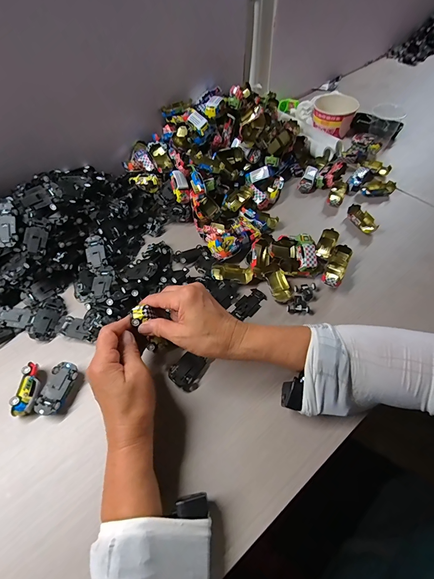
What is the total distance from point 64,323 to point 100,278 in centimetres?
8.2

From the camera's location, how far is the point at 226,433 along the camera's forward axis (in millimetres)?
342

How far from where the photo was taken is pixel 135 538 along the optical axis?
9.38 inches

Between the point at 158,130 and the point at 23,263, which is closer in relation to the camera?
the point at 23,263

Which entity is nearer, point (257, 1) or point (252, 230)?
point (252, 230)

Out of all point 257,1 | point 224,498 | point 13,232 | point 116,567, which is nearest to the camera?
point 116,567

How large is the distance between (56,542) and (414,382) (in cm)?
39.6

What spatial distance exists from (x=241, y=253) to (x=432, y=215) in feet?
1.084

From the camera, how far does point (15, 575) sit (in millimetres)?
280

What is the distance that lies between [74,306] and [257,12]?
2.106 ft

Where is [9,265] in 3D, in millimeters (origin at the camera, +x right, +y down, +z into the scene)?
(-316, -37, 443)

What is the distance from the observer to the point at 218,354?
1.024 feet

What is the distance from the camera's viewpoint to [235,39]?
58.2 cm

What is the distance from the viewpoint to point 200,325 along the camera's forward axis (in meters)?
0.308

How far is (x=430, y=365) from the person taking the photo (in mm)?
296

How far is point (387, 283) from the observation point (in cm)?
44.5

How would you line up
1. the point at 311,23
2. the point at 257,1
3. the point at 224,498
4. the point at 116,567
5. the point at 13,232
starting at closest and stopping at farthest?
1. the point at 116,567
2. the point at 224,498
3. the point at 13,232
4. the point at 257,1
5. the point at 311,23

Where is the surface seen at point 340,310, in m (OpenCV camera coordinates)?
(0.179, 0.031, 0.425)

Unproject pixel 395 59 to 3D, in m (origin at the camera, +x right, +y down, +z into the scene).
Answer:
(0.477, -0.612, 0.777)

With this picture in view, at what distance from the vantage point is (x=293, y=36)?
0.748m

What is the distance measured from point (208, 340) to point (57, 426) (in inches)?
8.68

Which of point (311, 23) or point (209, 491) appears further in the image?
point (311, 23)

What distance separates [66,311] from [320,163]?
0.559 metres
